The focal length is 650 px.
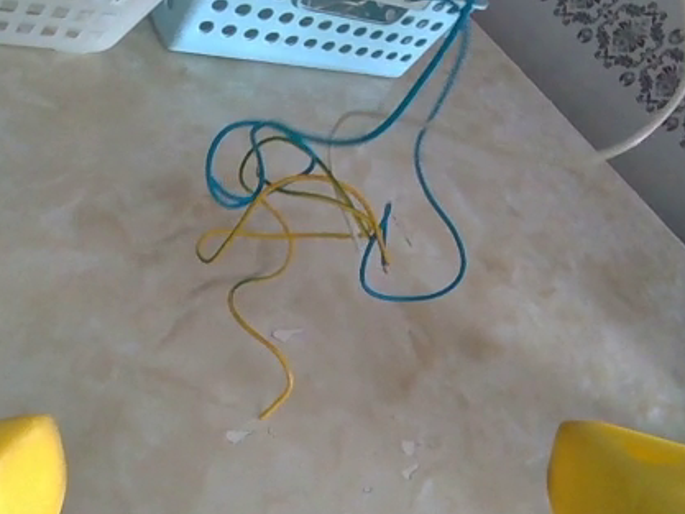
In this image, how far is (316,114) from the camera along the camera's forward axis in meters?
0.382

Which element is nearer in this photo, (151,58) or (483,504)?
(483,504)

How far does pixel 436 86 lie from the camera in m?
0.492

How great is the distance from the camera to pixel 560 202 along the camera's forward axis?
1.644 feet

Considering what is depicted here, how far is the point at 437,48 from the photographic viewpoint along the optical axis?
1.745 feet

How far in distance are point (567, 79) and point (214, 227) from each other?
0.508m

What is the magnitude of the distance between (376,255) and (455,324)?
0.181 feet

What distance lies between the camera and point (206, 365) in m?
0.248

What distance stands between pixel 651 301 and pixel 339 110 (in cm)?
27.9

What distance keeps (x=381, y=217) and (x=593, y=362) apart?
161 millimetres

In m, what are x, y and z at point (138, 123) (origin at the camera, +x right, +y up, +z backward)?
(-0.096, 0.063, -0.295)

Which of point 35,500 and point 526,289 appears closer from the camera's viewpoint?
point 35,500

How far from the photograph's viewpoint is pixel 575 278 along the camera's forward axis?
44.9cm

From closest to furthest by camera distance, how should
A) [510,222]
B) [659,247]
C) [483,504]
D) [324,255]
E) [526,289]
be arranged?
[483,504]
[324,255]
[526,289]
[510,222]
[659,247]

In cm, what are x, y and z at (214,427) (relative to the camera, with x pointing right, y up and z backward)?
(-4.7, -6.2, -23.7)

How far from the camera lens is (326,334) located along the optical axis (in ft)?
0.957

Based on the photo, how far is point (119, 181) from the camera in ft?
0.889
